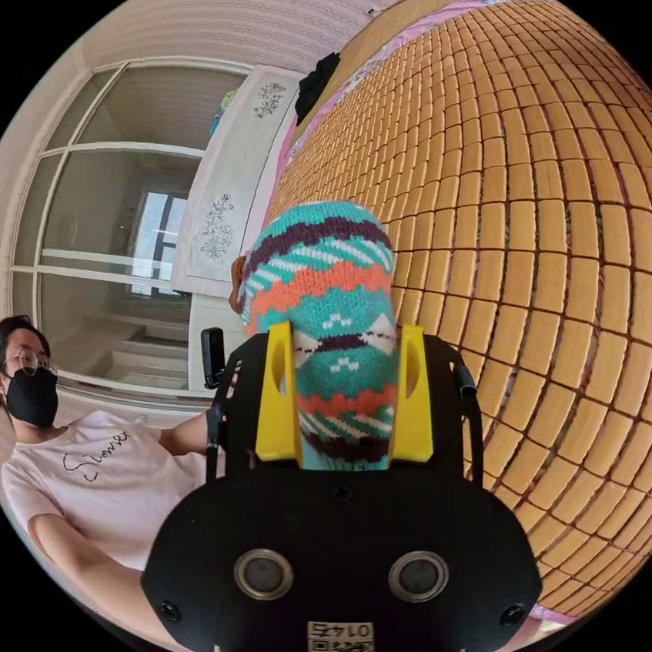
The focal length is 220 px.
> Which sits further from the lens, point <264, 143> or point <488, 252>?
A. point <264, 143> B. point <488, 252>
A
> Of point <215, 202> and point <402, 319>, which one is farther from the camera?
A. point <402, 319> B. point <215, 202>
B
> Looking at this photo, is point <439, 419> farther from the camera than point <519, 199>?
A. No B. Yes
A
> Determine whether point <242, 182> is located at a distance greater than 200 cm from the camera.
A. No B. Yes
A
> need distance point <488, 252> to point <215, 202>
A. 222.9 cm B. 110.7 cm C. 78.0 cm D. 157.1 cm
D
